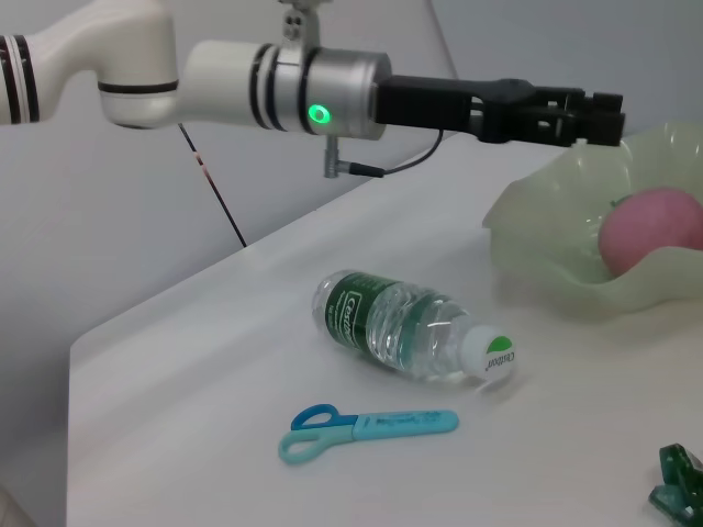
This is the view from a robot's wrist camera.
Is pixel (283, 416) nearer to the camera than pixel (170, 385), or the other way round?
=> pixel (283, 416)
Give me the direct distance from pixel (377, 94) to pixel (138, 68). Use mm.
=> around 158 mm
what depth is pixel (364, 344) at
Use mm.
=> around 464 mm
Looking at this photo, what's the depth of pixel (309, 94)? Use mm.
=> around 435 mm
From this vantage point, how far off is pixel (569, 293)? Use mm.
=> around 418 mm
What is the Euclidean distance between pixel (283, 416) and pixel (364, 344)? Use mm.
=> around 83 mm
